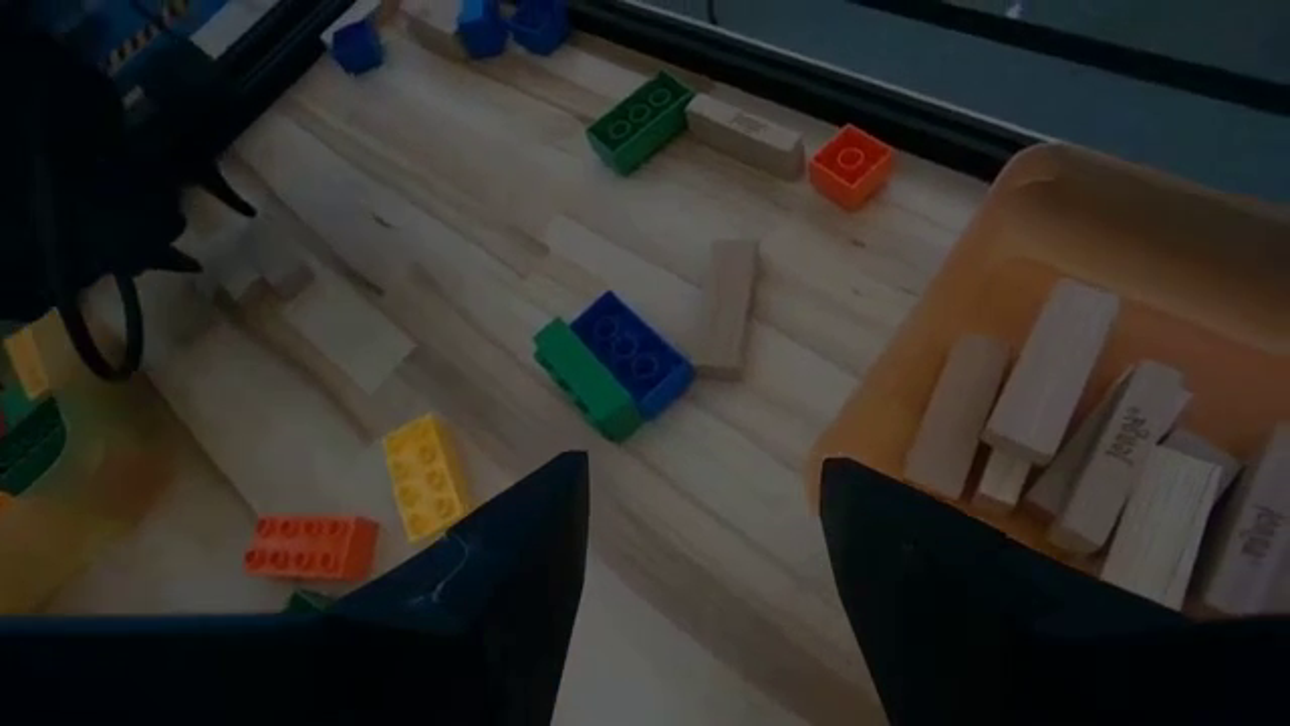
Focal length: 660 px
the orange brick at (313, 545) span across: 3.2cm
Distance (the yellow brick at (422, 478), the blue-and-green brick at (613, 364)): 11.6cm
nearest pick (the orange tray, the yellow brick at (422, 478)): the orange tray
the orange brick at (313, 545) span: 6.7cm
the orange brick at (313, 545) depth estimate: 33.6cm
